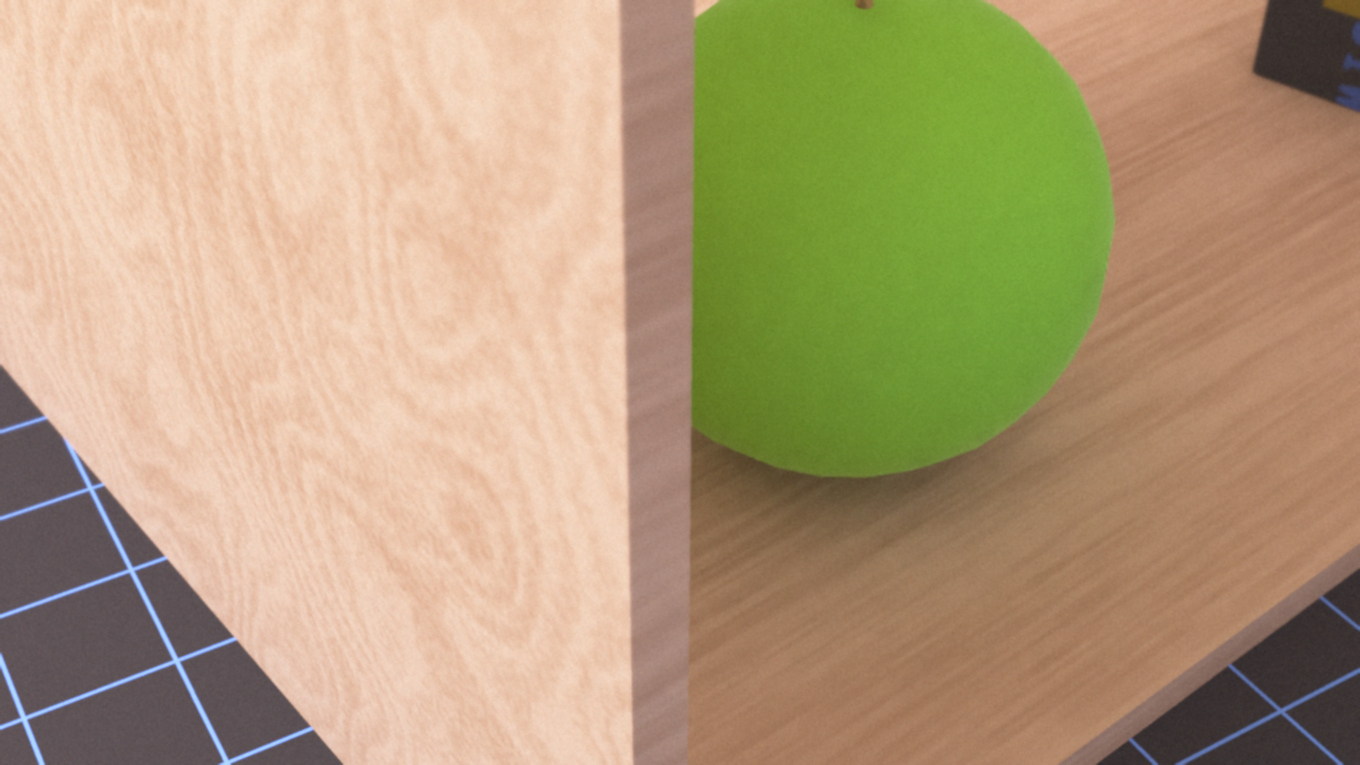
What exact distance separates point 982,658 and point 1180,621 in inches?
1.18

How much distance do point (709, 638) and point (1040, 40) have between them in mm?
196

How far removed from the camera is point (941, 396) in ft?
0.800

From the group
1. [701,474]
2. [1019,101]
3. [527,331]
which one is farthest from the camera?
[701,474]

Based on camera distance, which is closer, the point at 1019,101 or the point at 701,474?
the point at 1019,101

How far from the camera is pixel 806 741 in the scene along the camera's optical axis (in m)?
0.237

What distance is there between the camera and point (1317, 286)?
321 millimetres

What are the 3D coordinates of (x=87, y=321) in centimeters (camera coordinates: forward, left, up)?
(25.7, 8.4, 0.9)

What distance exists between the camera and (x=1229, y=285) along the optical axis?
0.321 m

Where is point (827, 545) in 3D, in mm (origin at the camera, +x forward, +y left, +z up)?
(267, -22, -24)

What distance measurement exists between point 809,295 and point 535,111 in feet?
0.345

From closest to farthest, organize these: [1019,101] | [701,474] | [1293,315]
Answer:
[1019,101] < [701,474] < [1293,315]

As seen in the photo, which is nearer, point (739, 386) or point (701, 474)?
point (739, 386)

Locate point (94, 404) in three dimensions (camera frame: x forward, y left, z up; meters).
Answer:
(0.272, 0.088, -0.003)

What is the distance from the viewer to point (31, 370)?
296 mm

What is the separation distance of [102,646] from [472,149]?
5.68 inches

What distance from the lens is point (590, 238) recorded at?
13.5cm

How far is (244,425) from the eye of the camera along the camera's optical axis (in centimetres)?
21.9

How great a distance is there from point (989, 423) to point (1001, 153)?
0.040 meters

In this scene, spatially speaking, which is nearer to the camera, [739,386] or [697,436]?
[739,386]

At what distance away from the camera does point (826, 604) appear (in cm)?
25.7

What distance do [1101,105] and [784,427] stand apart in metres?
0.156

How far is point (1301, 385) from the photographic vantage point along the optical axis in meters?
0.298
